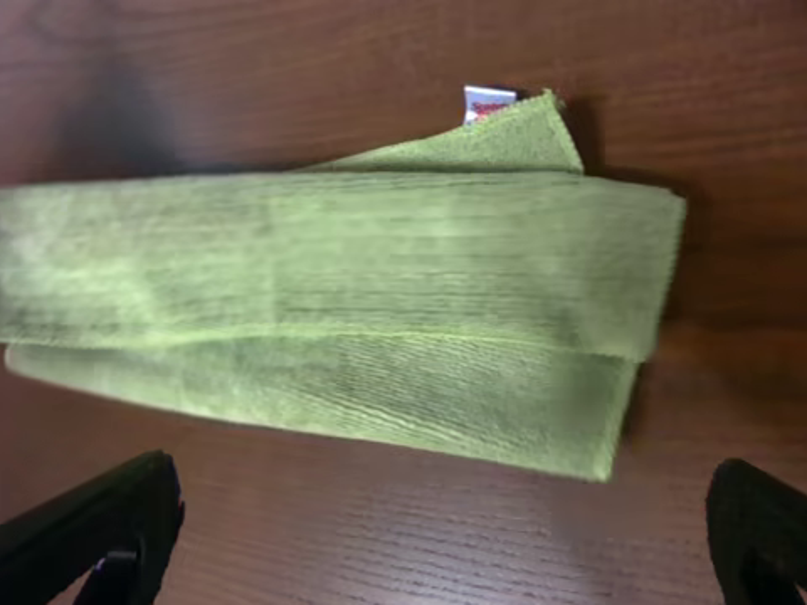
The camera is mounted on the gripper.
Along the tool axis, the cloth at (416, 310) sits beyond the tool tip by 11 cm.
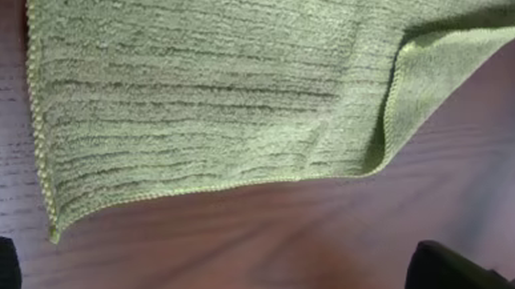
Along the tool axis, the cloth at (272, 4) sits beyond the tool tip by 11 cm.
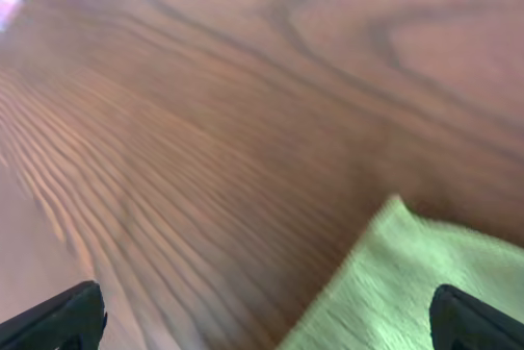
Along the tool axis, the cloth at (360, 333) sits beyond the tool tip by 4 cm.
